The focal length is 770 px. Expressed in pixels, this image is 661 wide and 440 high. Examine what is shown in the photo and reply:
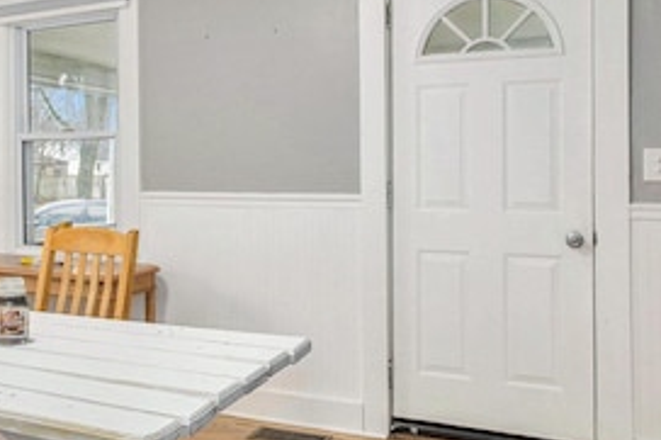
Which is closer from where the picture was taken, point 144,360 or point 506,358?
point 144,360

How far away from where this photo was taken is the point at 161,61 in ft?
12.4

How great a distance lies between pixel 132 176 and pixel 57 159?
0.62 metres

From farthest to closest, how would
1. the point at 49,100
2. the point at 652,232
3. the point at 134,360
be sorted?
the point at 49,100 → the point at 652,232 → the point at 134,360

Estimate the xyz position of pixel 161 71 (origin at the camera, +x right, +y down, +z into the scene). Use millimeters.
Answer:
(-857, -753, 3785)

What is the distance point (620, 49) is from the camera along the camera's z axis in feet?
10.4

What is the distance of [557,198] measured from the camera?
333 centimetres

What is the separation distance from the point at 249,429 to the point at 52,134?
6.35ft

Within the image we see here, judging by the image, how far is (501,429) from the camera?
3470 mm

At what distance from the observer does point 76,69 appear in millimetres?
4062

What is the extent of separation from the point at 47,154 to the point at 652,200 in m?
2.97

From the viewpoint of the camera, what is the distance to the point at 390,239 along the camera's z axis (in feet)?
11.6

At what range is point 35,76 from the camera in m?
4.20

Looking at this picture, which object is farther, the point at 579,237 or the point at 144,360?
the point at 579,237

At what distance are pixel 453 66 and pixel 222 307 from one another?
5.03 ft

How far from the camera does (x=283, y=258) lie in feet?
12.0

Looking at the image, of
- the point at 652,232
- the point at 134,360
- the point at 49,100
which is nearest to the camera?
the point at 134,360

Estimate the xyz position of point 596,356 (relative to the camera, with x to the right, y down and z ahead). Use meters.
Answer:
(1.00, 0.52, 3.32)

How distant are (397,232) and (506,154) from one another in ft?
1.83

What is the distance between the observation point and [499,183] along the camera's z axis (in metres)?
3.40

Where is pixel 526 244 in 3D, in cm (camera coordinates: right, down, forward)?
(77, 9, 338)

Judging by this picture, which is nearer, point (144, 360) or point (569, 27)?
point (144, 360)

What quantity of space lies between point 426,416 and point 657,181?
134 cm
